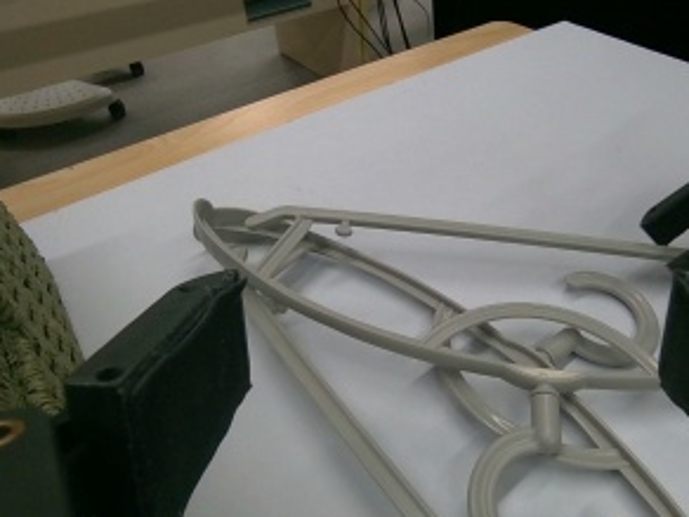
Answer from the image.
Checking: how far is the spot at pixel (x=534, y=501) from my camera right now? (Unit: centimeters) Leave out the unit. 21.1
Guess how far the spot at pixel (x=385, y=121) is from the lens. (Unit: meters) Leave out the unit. 0.464
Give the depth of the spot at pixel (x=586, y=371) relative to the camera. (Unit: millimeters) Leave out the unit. 250
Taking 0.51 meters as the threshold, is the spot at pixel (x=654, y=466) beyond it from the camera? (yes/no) No
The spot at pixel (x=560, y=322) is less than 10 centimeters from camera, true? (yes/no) No
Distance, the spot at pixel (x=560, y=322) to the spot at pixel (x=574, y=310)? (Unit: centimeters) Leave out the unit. 2.1
